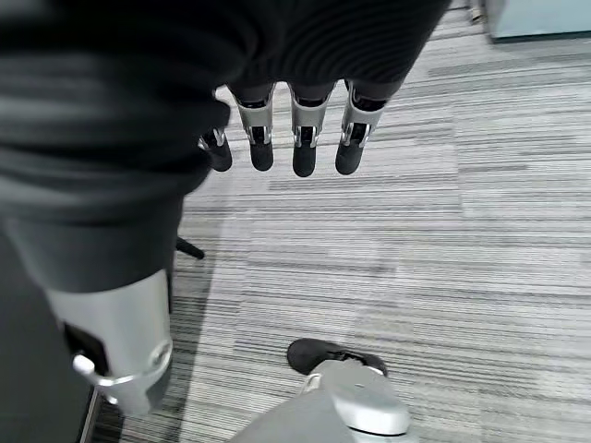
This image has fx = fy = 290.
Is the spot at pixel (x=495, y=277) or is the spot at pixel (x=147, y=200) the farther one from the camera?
The spot at pixel (x=495, y=277).
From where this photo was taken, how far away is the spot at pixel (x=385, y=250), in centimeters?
60.3 cm.
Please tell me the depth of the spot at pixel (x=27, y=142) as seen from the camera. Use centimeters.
4.9 cm.
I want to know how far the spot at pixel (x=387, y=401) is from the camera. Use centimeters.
27.2 cm.
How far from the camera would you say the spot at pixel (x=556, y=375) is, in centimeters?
46.8 cm.
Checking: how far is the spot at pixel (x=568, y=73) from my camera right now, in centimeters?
60.6 cm.
